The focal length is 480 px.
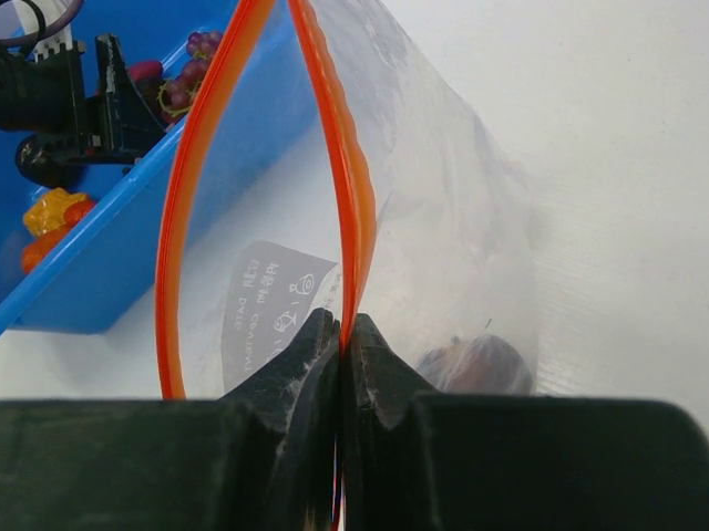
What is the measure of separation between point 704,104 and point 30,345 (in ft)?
2.181

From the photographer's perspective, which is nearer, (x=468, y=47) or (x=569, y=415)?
(x=569, y=415)

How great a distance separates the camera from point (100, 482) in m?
0.030

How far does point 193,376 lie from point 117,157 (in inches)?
8.85

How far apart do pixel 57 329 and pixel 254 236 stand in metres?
0.193

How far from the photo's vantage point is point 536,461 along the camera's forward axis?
0.031m

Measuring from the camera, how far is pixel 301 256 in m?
0.427

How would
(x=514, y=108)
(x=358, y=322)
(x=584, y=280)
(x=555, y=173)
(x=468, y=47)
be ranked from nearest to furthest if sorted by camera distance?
(x=358, y=322)
(x=584, y=280)
(x=555, y=173)
(x=514, y=108)
(x=468, y=47)

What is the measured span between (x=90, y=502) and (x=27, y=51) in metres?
0.482

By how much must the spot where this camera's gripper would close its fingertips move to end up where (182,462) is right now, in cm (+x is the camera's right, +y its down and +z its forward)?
(-0.8, -0.4, -11.6)

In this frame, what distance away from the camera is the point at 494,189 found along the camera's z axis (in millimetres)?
381

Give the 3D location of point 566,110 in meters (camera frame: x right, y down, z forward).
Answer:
(0.175, -0.129, 0.394)

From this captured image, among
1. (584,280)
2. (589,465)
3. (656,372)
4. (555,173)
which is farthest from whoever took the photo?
(555,173)

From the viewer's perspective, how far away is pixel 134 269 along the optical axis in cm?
43.6

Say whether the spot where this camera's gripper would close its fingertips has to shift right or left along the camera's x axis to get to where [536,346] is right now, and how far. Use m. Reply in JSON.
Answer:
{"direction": "right", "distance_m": 0.134}

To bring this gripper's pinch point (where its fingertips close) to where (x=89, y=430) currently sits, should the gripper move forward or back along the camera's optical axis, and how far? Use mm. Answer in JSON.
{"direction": "back", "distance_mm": 117}

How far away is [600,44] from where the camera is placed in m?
0.404

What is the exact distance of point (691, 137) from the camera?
0.353m

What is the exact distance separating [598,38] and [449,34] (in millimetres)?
132

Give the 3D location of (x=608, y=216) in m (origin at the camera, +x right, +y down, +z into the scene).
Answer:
(0.188, -0.037, 0.354)

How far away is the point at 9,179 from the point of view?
56.6 centimetres

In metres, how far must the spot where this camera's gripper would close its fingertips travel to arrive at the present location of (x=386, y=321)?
0.220

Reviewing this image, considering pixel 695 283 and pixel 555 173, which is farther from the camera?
pixel 555 173

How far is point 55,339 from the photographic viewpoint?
0.497 metres

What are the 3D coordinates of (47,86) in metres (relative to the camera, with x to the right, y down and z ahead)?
(-0.251, -0.146, 0.383)

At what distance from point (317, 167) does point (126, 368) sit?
26.5 centimetres

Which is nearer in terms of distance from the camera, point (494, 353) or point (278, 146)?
point (494, 353)
